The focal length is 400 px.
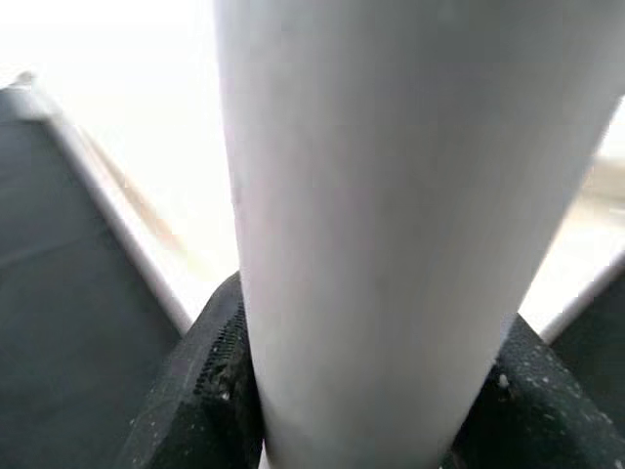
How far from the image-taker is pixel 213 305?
0.072 metres

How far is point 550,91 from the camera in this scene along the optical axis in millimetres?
39

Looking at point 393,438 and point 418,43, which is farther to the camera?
point 393,438

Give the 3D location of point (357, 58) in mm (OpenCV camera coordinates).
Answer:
(4, -16, 37)

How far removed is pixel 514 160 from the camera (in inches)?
1.63

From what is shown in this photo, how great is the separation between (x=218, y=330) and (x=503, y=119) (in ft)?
0.170

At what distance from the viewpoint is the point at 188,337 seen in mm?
67

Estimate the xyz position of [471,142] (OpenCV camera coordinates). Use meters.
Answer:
(0.016, -0.009, 0.039)

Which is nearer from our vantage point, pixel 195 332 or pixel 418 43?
pixel 418 43

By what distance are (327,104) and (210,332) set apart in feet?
0.143

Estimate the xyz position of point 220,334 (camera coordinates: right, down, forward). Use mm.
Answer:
(-15, 17, 65)

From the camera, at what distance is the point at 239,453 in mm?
62

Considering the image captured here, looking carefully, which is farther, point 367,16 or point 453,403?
point 453,403

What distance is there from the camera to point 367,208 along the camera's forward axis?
4.3 centimetres

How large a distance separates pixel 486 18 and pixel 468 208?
0.061 ft

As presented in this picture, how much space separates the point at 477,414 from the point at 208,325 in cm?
4.6

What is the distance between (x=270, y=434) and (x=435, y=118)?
5.7 cm

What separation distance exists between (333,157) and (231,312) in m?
0.039

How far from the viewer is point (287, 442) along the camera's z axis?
2.50 inches

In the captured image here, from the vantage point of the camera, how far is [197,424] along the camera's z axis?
0.182 feet

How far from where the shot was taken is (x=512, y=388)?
0.192ft
